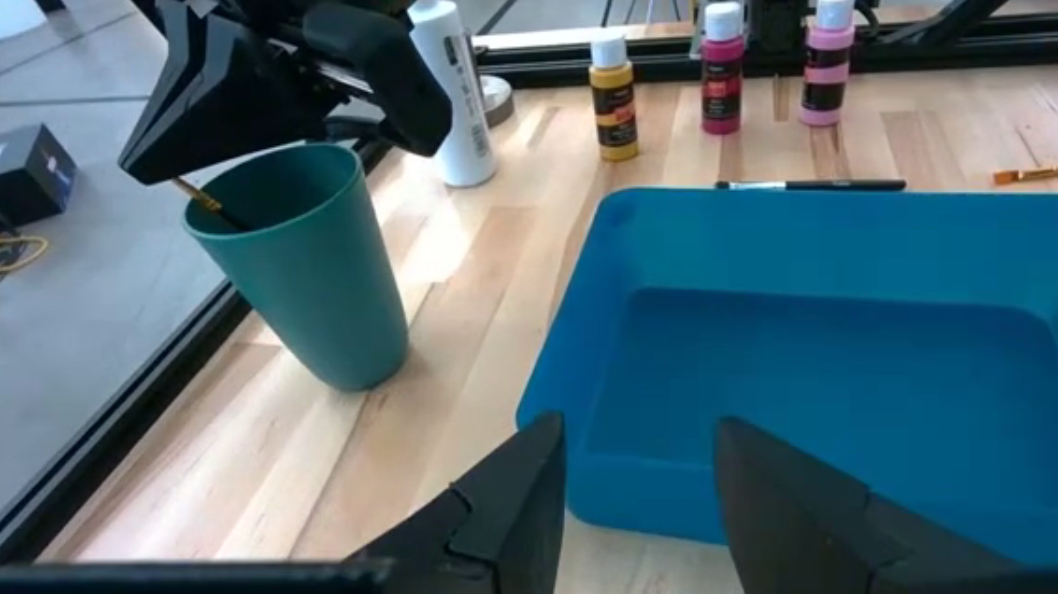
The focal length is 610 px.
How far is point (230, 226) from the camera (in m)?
0.314
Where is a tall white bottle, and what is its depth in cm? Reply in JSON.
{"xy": [464, 157], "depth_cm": 49.4}
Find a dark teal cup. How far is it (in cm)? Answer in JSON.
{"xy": [307, 268], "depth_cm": 29.2}
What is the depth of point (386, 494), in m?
0.304
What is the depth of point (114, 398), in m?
0.358
